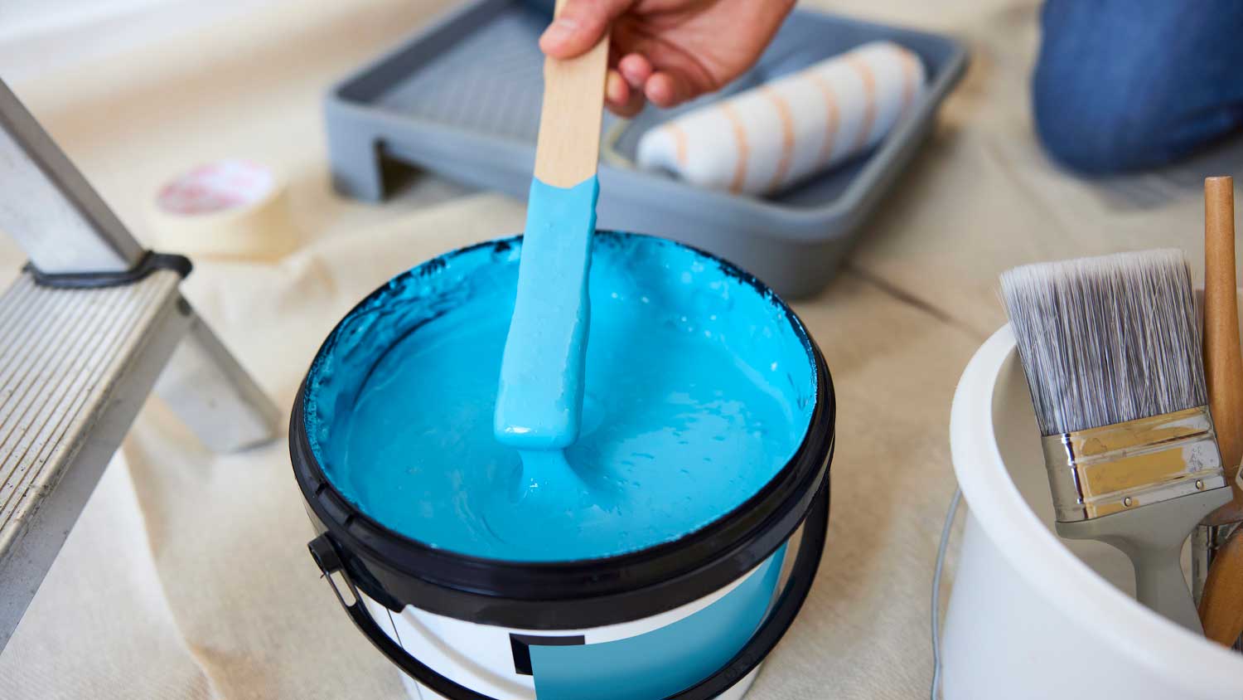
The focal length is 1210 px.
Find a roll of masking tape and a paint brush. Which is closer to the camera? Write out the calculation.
Roll of masking tape: at (224, 213), depth: about 82.0 cm
Paint brush: at (1120, 410), depth: about 47.2 cm
Depths: 47.2 < 82.0
Answer: paint brush
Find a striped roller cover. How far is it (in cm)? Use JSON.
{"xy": [790, 123], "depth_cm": 82.8}
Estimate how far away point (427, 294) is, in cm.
58.3
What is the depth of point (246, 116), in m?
1.06
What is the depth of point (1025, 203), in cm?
89.4
